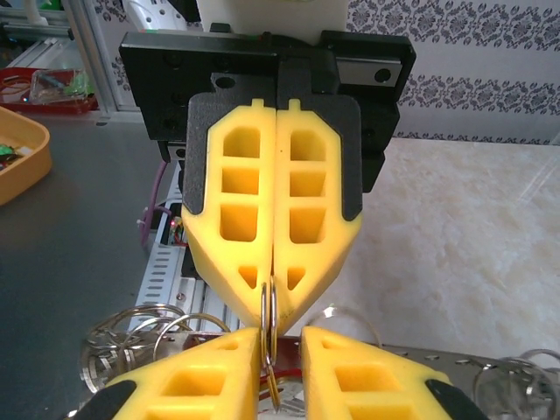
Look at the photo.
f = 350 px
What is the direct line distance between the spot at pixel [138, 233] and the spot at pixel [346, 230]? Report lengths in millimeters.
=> 461 millimeters
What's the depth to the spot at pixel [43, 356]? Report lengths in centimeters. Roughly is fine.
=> 38 centimeters
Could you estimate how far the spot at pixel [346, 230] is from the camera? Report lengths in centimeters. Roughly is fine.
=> 10 centimeters
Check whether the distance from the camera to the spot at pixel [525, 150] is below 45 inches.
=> yes
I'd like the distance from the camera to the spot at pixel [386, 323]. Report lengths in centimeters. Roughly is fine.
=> 43 centimeters
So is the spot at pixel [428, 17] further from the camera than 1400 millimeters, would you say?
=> no
